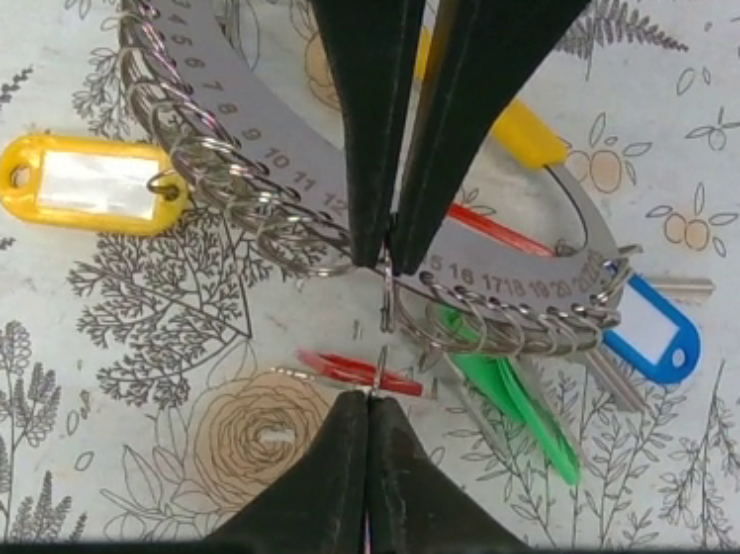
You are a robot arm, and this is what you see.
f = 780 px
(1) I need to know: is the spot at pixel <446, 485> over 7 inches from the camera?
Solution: no
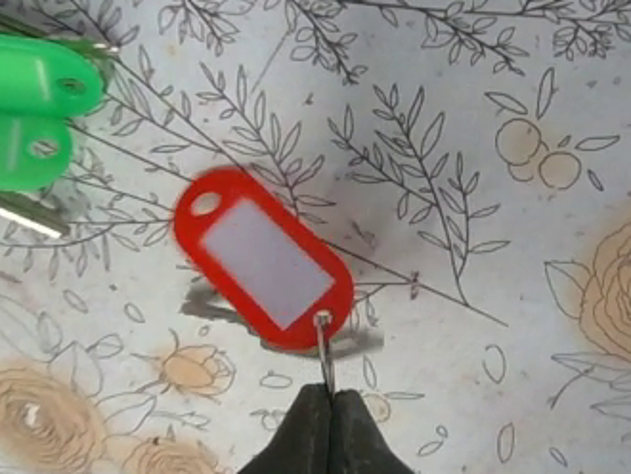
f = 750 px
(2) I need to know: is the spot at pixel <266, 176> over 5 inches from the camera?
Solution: yes
